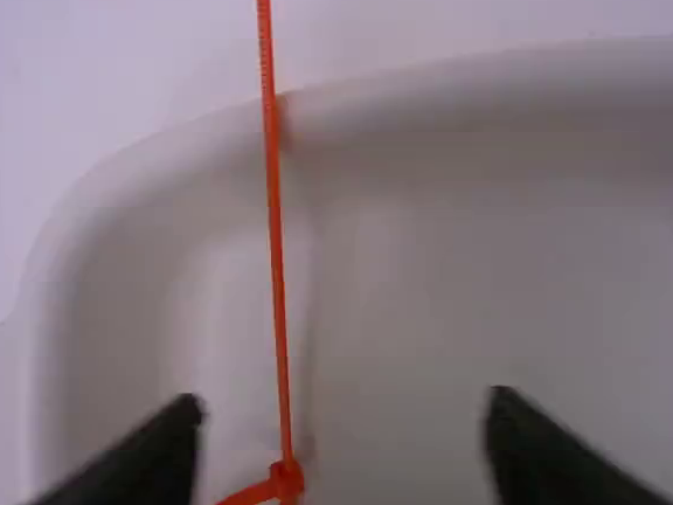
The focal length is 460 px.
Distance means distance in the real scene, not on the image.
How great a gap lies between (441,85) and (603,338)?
7.6 cm

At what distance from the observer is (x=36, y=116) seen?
16.9 centimetres

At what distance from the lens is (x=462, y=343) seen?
125 mm

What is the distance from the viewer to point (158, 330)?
0.141 meters

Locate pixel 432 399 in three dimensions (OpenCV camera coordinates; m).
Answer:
(0.027, 0.040, 0.126)

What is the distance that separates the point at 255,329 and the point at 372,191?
5.5cm

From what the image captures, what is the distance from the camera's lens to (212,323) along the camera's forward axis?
0.471 ft

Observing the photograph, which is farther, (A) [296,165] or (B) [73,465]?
(A) [296,165]

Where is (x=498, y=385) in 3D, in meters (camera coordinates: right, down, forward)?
(0.043, 0.035, 0.122)

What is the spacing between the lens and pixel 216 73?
5.96 inches

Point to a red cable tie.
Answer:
[273, 257]

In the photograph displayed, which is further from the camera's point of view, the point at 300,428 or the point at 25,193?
the point at 25,193

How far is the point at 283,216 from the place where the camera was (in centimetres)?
13.5

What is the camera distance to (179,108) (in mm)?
154

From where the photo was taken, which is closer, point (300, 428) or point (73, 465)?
point (73, 465)

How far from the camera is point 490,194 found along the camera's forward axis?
4.84 inches

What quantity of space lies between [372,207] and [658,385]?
85 millimetres

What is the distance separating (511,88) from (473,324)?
6.1 cm
